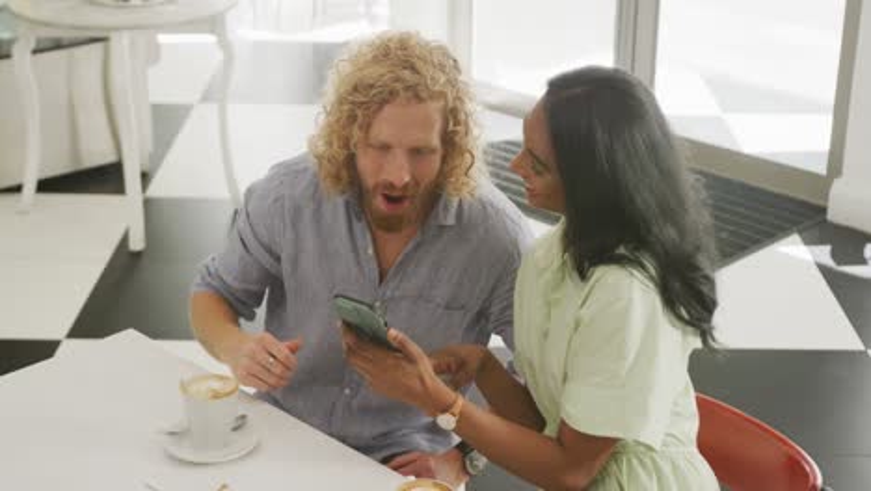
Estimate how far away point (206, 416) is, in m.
3.199
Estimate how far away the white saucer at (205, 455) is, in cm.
321.1
